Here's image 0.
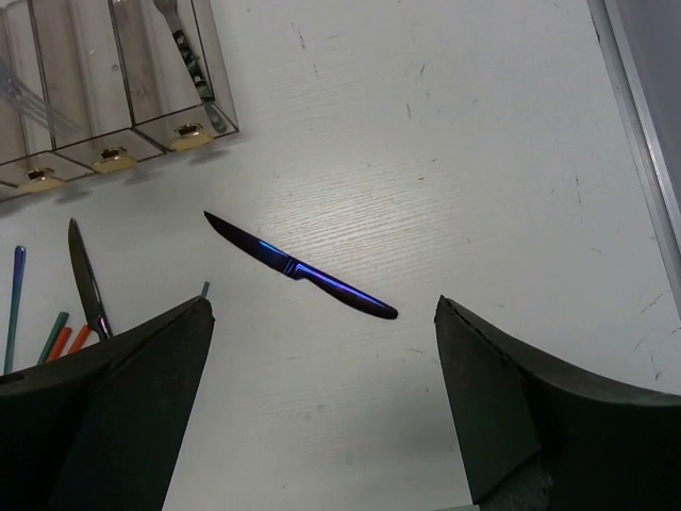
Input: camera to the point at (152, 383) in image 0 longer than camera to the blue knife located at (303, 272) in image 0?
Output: no
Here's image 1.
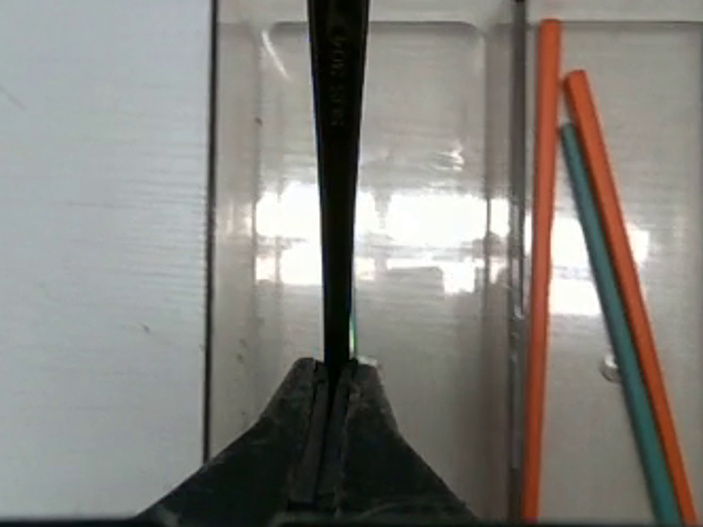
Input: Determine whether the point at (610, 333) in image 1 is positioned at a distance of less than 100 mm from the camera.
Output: no
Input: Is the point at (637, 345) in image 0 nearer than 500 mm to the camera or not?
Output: yes
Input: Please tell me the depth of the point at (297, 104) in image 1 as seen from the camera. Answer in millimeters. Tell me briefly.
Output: 273 mm.
